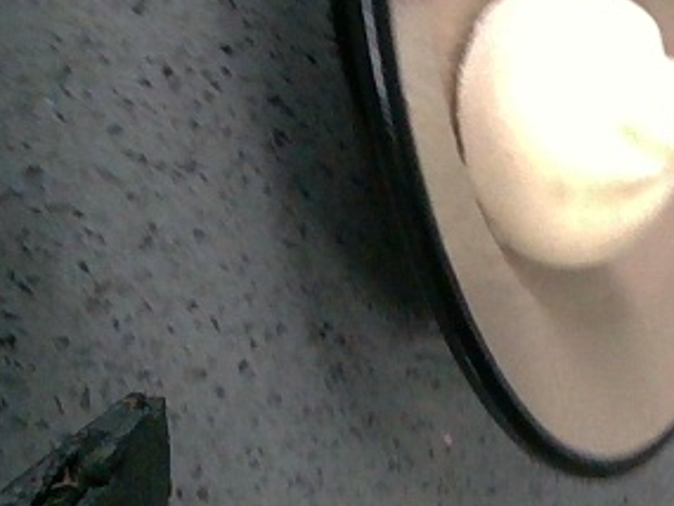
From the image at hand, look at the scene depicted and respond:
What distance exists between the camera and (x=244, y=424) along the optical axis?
0.566 feet

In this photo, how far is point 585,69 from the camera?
0.538 feet

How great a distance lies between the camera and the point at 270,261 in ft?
0.58

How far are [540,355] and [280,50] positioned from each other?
7.4cm

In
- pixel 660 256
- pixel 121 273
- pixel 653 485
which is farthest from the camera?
pixel 653 485

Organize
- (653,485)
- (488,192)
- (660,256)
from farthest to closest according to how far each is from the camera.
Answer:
(653,485)
(660,256)
(488,192)

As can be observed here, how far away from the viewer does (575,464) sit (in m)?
0.17

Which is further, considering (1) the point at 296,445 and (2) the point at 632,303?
(2) the point at 632,303

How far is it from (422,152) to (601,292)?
0.354 ft

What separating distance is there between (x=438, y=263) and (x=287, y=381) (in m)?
0.06

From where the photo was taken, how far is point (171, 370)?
0.519 feet

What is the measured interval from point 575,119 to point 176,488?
9.2 cm

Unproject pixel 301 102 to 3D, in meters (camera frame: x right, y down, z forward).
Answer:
(-0.006, -0.029, 0.180)

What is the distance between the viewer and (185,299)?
0.16m

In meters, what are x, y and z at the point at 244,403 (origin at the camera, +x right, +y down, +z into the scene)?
(-0.016, 0.027, 0.172)

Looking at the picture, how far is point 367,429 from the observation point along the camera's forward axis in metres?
0.20

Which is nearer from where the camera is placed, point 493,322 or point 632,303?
point 493,322

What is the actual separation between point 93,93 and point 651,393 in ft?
0.47

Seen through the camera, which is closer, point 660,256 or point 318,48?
point 318,48

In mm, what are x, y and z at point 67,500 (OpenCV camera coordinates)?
(-23, 21, 84)

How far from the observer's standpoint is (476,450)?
0.794 ft

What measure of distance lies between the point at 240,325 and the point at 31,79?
5.7 cm

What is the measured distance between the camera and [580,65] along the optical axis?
164 mm
